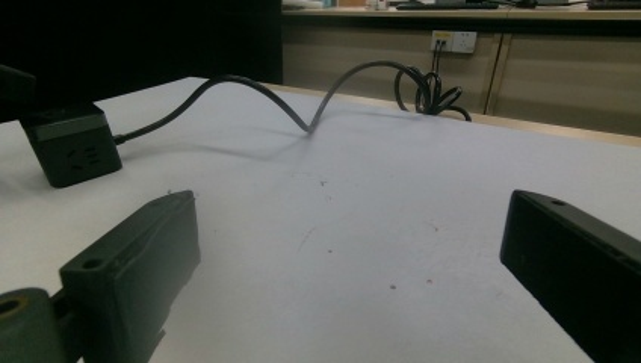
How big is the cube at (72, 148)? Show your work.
Actual size ≈ 6.4 cm
Edge pixels: (60, 109), (82, 180)
Size in pixels = √((82 − 60)² + (180 − 109)²) = 74 px
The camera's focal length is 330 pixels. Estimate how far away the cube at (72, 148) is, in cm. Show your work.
Depth = focal length × actual size ÷ size in pixels = 330 × 6.4 ÷ 74 = 28.5 cm
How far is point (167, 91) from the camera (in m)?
0.564
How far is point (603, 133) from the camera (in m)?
0.403
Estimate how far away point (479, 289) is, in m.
0.182
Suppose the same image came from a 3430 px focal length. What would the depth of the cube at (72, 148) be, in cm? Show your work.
Depth = focal length × actual size ÷ size in pixels = 3430 × 6.4 ÷ 74 = 296.6 cm
